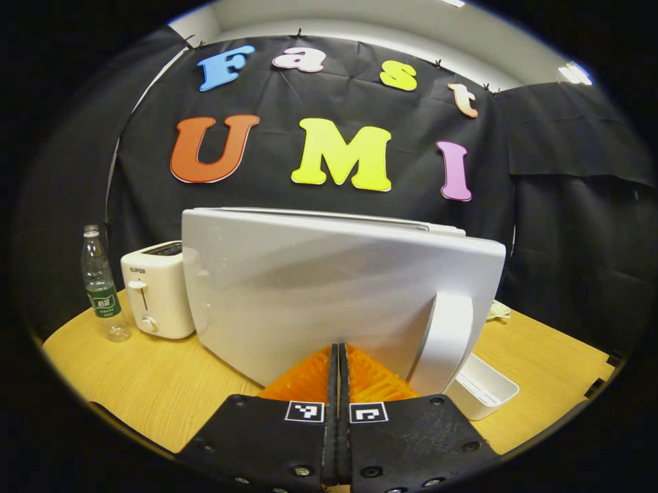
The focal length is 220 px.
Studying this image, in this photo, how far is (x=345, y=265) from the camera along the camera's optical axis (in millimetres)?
138

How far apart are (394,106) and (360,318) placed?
3.002 feet

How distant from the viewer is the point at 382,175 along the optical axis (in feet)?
2.34

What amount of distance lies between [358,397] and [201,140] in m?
0.81

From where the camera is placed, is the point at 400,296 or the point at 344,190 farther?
the point at 344,190

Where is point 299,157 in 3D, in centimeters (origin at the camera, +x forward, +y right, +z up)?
(65.7, -9.9, 33.0)

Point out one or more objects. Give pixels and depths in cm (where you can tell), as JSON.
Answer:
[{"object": "wood-grain table", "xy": [142, 391]}, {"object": "smooth glossy white microwave door", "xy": [334, 294], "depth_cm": 14.4}, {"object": "curved handle", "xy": [447, 339], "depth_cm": 9.8}, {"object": "boxy white toaster", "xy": [157, 291]}]

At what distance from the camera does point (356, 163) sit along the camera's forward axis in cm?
69.4

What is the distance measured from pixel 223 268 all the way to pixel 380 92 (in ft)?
3.04

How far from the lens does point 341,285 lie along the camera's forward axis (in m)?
0.14

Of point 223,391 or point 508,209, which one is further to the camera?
point 508,209

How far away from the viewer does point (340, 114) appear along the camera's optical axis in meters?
0.66

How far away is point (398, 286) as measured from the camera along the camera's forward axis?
126mm

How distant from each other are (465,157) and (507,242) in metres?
0.50

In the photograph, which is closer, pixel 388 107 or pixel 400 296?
pixel 400 296

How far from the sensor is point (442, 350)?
0.319ft

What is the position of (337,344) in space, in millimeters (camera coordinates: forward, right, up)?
(147, 5, -82)

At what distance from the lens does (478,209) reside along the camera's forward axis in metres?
0.76
